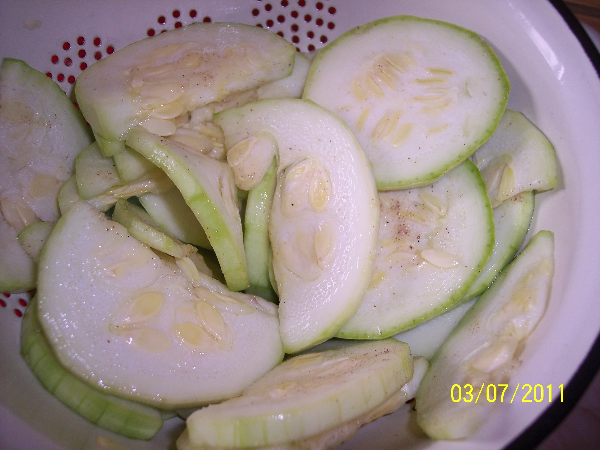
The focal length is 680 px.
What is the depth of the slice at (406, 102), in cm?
28.9
